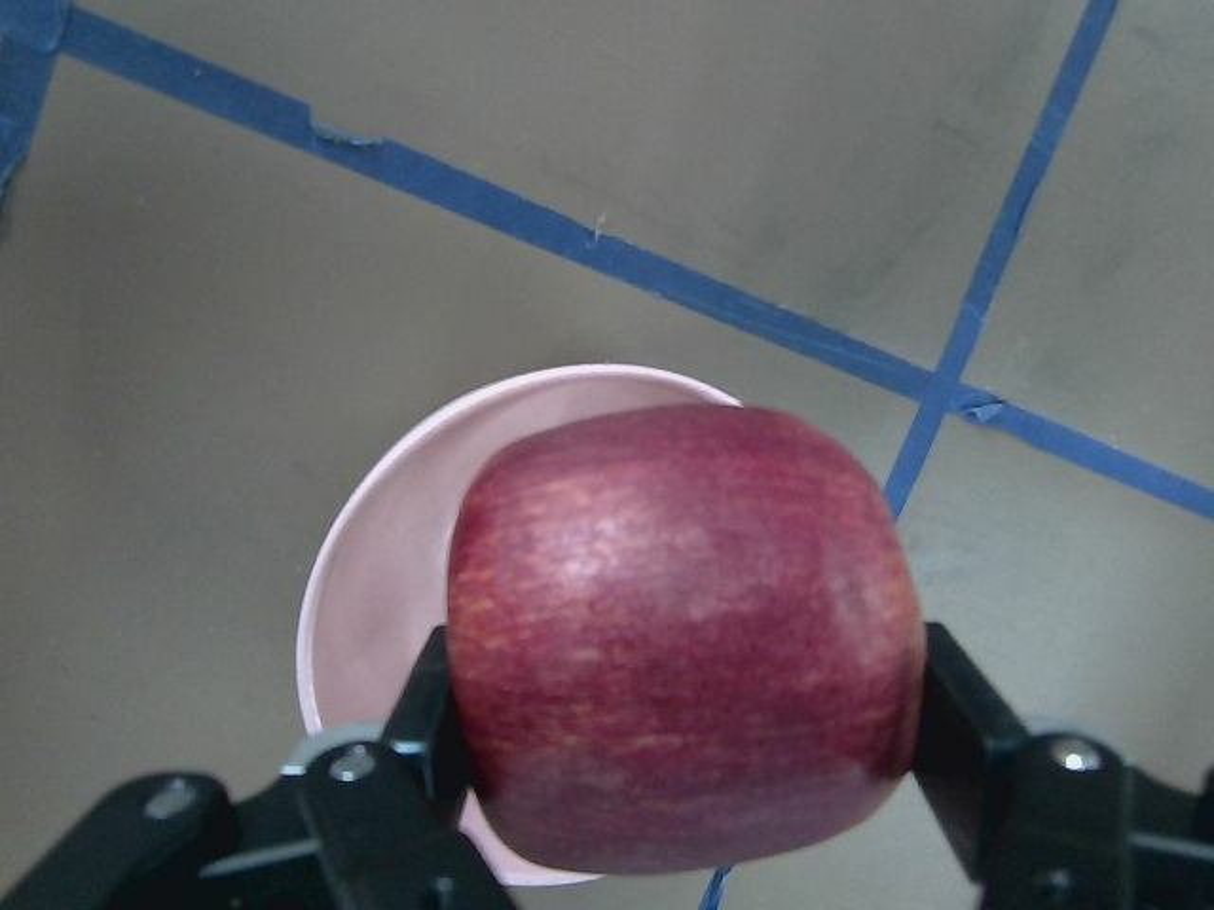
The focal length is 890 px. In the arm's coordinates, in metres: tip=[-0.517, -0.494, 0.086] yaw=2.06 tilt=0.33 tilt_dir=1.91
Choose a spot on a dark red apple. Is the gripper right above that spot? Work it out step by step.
Dark red apple: at (685, 634)
Spot straight below the gripper: (686, 666)
Gap right in the image ≈ -0.012 m
Gap up in the image ≈ 0.022 m
Image right, in the arm's axes = (cos(yaw), sin(yaw)) = (cos(2.06), sin(2.06)) = (-0.470, 0.883)
Image up, in the arm's axes = (-sin(yaw), cos(yaw)) = (-0.883, -0.470)
Move = gap right * image right + gap up * image up = -0.012 * (-0.470, 0.883) + 0.022 * (-0.883, -0.470) = (-0.014, -0.021) m
Target = tip + move = (-0.517, -0.494) + (-0.014, -0.021) = (-0.531, -0.515) m
Length of the move = sqrt((-0.014)^2 + (-0.021)^2) = 0.025 m
Lined up (within 0.02 m)? 0.025 >= 0.02, so no
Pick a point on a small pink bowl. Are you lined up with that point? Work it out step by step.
Small pink bowl: at (376, 586)
Spot straight below the gripper: (686, 666)
Gap right in the image ≈ -0.051 m
Gap up in the image ≈ -0.005 m (measured parallel to the ground, though from here the point appears above the landing spot)
Image right, in the arm's axes = (cos(yaw), sin(yaw)) = (cos(2.06), sin(2.06)) = (-0.470, 0.883)
Image up, in the arm's axes = (-sin(yaw), cos(yaw)) = (-0.883, -0.470)
Move = gap right * image right + gap up * image up = -0.051 * (-0.470, 0.883) + (-0.005) * (-0.883, -0.470) = (0.028, -0.043) m
Target = tip + move = (-0.517, -0.494) + (0.028, -0.043) = (-0.489, -0.537) m
Length of the move = sqrt(0.028^2 + (-0.043)^2) = 0.051 m
Lined up (within 0.02 m)? 0.051 >= 0.02, so no
